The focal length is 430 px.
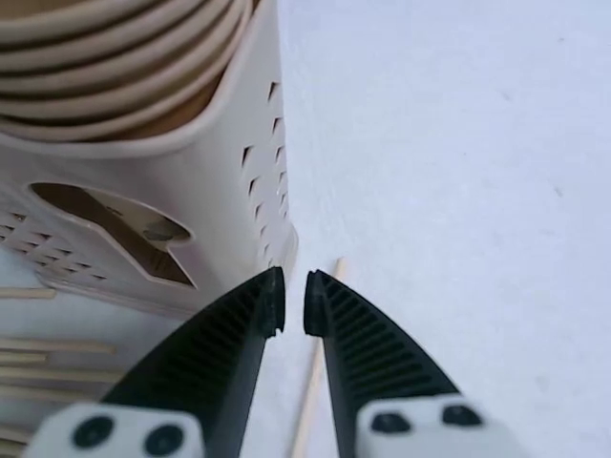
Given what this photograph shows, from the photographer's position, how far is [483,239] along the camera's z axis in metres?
0.255

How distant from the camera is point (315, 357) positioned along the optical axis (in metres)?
0.225

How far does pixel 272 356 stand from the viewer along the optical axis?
0.226 meters

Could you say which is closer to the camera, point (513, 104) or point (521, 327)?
point (521, 327)

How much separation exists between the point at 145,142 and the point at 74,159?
2.0 centimetres

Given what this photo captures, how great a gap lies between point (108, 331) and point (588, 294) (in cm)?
26.3

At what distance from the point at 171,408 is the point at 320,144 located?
23.1 centimetres

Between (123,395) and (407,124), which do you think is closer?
(123,395)

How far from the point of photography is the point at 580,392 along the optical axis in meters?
0.213

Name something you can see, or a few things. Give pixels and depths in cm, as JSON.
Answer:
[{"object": "slanting stick", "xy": [307, 411], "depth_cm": 21.2}, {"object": "cups", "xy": [125, 57], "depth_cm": 8.5}]

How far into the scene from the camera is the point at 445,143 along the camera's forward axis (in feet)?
0.946

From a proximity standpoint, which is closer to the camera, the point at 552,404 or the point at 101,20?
the point at 101,20

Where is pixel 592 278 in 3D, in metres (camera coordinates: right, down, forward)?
(0.155, 0.027, 0.241)

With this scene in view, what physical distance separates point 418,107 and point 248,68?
22.0 cm

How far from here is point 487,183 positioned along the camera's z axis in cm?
27.3

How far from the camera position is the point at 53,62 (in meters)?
0.081

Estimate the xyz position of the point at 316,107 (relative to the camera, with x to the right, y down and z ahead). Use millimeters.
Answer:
(2, -87, 307)

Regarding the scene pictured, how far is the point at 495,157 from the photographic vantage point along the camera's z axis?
0.282 metres
